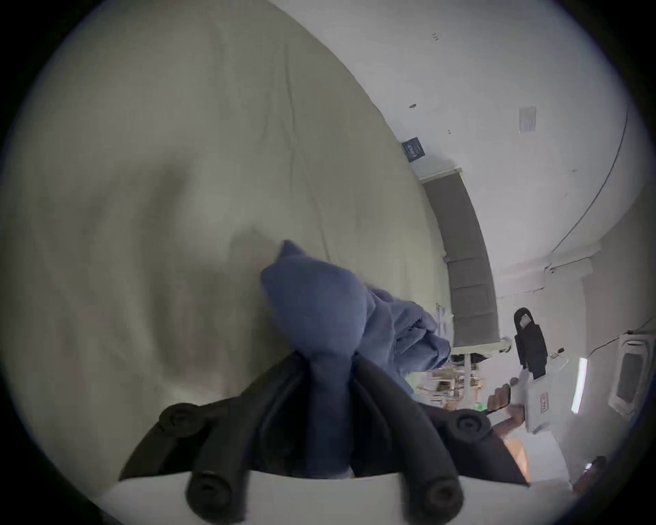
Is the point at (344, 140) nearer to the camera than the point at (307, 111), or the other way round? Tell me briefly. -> Going with the point at (307, 111).
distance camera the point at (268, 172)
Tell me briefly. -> Around 16.1 centimetres.
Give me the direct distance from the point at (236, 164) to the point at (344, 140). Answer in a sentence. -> My estimate is 24.9 centimetres.
